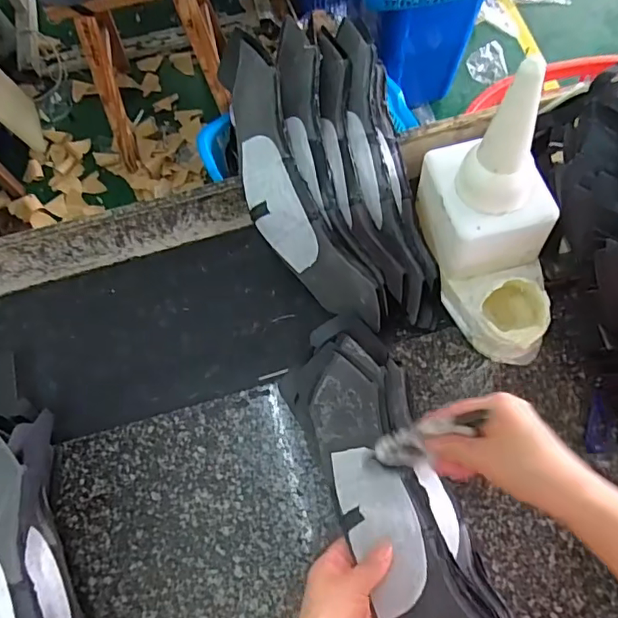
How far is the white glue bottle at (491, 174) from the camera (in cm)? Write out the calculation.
Opposite edges: (518, 68), (534, 260)
Physical size ≈ 18.3 cm
Apparent size = √((534 - 518)² + (260 - 68)²) = 193 px
Focal length ≈ 530 px
Distance from the camera = focal length × physical size / apparent size = 530 × 18.3 / 193 = 50.3 cm
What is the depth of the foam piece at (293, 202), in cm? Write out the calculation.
Opposite edges: (239, 36), (374, 328)
Physical size ≈ 34.0 cm
Apparent size = √((374 - 239)² + (328 - 36)²) = 322 px
Distance from the camera = focal length × physical size / apparent size = 530 × 34.0 / 322 = 56.0 cm
